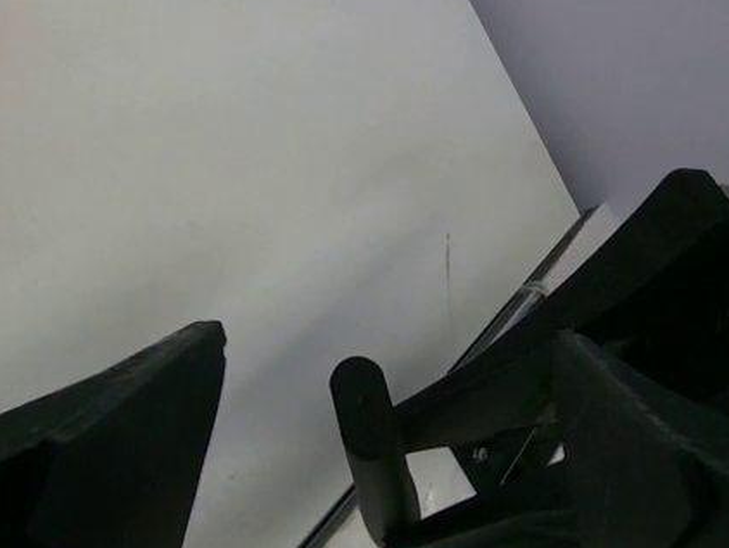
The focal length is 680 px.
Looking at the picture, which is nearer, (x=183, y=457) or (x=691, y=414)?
(x=691, y=414)

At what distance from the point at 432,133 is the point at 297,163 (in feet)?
0.522

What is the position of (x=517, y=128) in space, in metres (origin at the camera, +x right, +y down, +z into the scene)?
(0.159, -0.151, 0.693)

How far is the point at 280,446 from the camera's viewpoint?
42.2cm

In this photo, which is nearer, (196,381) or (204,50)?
(196,381)

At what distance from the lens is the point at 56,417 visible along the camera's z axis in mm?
95

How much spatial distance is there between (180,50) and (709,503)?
439mm

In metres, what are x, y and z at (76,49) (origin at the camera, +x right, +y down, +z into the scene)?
(-0.165, -0.129, 0.398)

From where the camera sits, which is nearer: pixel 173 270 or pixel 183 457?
pixel 183 457

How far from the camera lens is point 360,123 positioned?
21.19 inches

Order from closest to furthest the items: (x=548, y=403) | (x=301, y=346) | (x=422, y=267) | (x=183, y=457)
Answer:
(x=183, y=457), (x=548, y=403), (x=301, y=346), (x=422, y=267)

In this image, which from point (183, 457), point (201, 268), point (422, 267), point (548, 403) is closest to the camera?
point (183, 457)

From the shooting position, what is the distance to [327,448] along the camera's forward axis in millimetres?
444

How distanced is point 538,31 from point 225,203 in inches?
17.24

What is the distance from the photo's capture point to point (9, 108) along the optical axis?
36.6cm

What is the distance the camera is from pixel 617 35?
0.662 meters

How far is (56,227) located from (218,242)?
0.312ft

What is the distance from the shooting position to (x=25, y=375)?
0.340 m

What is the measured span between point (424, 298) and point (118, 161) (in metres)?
0.250

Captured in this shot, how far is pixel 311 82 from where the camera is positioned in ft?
1.690

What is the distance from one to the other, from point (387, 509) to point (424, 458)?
1.093 ft

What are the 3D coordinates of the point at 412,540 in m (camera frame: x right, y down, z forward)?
(0.012, 0.069, 0.175)

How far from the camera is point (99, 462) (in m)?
0.095
